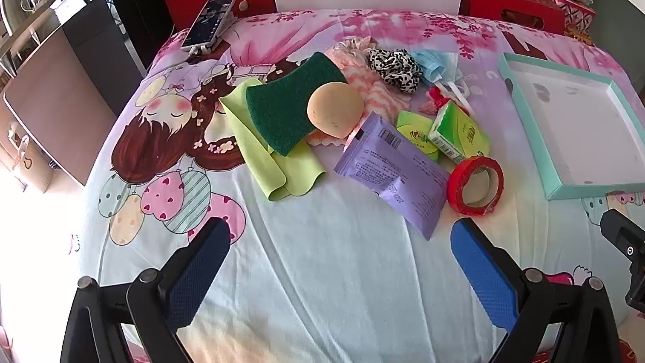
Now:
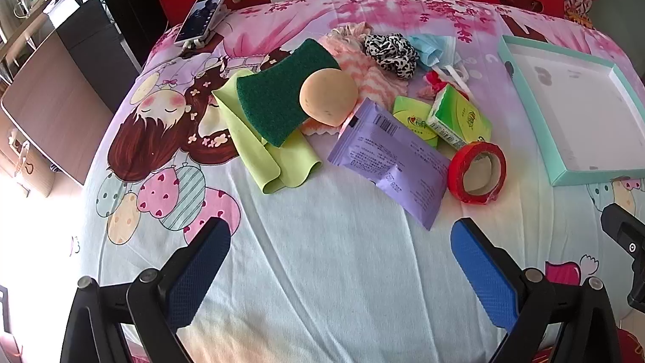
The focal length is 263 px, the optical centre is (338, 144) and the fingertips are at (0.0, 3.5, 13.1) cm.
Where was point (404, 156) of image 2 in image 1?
[407, 169]
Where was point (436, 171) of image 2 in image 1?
[436, 183]
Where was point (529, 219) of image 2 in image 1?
[524, 231]
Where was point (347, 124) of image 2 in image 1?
[353, 136]
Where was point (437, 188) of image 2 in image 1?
[437, 200]
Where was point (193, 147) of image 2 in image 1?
[198, 153]
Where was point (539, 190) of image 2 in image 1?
[534, 203]
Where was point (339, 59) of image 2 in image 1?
[345, 72]
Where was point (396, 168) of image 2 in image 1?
[399, 180]
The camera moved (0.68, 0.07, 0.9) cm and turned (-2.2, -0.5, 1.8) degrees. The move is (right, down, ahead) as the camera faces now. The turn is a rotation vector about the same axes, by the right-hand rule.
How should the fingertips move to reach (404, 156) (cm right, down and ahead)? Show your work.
Match in image 1: (407, 169)
Lens distortion: small
Without the rotation = (407, 169) rotated by (2.2, 0.5, -1.8) degrees = (410, 157)
Parallax in x = 410 - 404 = 6 px, too small to triangulate
Depth ≈ 19.8 cm
Right of the camera = (x - centre x) × depth / focal length = (404 - 338) × 19.8 / 263 = 5.0 cm
Down from the camera = (y - centre y) × depth / focal length = (156 - 144) × 19.8 / 263 = 0.9 cm
From the fingertips = (right, down, depth) - fingertips = (5.0, 0.9, 19.8) - (0.0, 3.5, 13.1) = (5.0, -2.6, 6.7) cm
Between the fingers? no
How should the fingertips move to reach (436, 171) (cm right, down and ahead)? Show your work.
Match in image 1: (436, 183)
Lens distortion: small
Without the rotation = (436, 183) rotated by (2.2, 0.5, -1.8) degrees = (439, 170)
Parallax in x = 439 - 436 = 3 px, too small to triangulate
Depth ≈ 20.2 cm
Right of the camera ≈ 7.9 cm
Down from the camera ≈ 2.1 cm
From the fingertips = (right, down, depth) - fingertips = (7.9, 2.1, 20.2) - (0.0, 3.5, 13.1) = (7.9, -1.4, 7.1) cm
Between the fingers? no
